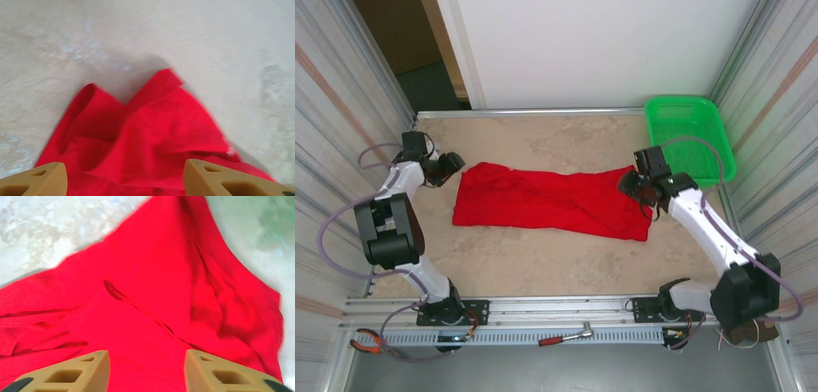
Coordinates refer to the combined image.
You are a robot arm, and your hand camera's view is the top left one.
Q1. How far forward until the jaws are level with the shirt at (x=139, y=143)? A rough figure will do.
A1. 7cm ahead.

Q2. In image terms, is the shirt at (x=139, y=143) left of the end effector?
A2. No

